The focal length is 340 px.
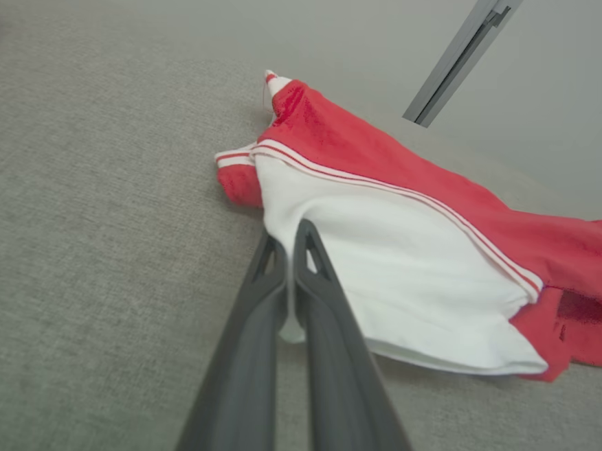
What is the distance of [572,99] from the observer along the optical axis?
641mm

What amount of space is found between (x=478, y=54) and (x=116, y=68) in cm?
63.7

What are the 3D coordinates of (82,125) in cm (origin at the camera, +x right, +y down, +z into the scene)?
(-12.6, -5.8, 18.8)

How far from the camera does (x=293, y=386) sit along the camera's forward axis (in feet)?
0.444

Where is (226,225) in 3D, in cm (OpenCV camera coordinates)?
(-3.9, 0.0, 17.7)

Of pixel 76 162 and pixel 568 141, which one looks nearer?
pixel 76 162

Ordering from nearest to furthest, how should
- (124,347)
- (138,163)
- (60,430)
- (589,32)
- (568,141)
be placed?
(60,430)
(124,347)
(138,163)
(589,32)
(568,141)

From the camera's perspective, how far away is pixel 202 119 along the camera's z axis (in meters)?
0.231

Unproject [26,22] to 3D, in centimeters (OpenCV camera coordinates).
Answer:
(-21.6, -15.9, 24.5)

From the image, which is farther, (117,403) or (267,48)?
(267,48)

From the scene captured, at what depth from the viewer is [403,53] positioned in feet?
2.032

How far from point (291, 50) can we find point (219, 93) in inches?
17.39

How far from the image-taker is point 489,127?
0.706 m

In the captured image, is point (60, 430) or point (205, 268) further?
point (205, 268)

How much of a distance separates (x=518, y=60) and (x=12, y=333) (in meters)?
0.793

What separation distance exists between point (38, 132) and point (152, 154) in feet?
0.192

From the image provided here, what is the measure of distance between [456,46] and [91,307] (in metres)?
0.704

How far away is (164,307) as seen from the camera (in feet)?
0.462

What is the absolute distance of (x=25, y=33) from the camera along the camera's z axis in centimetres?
23.3

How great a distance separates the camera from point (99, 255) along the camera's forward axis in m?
0.144

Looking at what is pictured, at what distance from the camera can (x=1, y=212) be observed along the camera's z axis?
0.140m

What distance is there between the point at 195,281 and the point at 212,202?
49 mm

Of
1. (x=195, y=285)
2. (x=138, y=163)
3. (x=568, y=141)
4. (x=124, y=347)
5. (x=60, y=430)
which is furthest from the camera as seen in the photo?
(x=568, y=141)
